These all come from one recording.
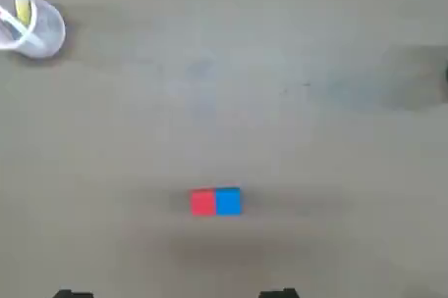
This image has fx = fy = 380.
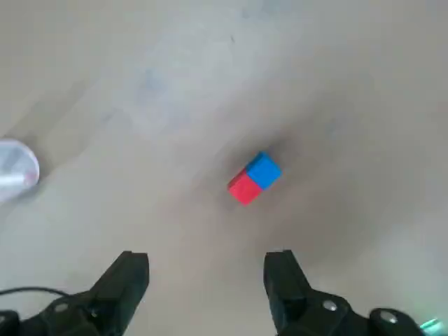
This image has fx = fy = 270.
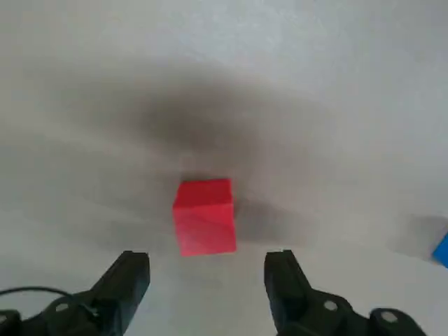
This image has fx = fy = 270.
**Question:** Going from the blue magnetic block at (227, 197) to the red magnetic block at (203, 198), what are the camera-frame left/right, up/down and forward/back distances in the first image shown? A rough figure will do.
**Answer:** 33 millimetres to the left, 2 millimetres down, 6 millimetres forward.

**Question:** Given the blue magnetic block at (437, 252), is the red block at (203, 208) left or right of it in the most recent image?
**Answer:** Left.

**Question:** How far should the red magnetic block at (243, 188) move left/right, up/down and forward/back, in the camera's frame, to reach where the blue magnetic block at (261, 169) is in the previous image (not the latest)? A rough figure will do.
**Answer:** 24 millimetres to the right, 26 millimetres up, 10 millimetres back.

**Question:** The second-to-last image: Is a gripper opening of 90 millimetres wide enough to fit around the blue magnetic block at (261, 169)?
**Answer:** Yes.

